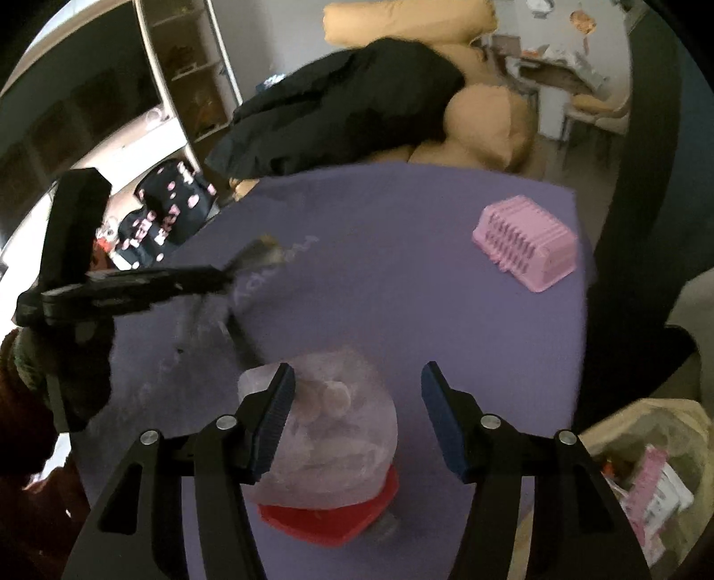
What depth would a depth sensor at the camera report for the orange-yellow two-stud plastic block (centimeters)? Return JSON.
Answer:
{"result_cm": null}
